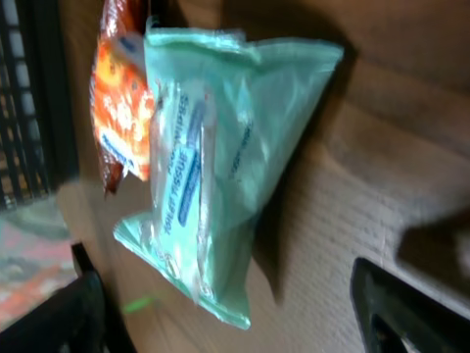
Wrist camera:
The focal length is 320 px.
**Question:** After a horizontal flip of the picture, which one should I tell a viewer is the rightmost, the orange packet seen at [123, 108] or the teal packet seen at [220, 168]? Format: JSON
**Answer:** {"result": "the orange packet"}

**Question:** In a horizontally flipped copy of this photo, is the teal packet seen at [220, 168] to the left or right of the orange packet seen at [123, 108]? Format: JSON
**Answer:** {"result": "left"}

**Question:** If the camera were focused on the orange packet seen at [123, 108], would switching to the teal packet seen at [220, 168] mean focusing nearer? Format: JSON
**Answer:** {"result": "yes"}

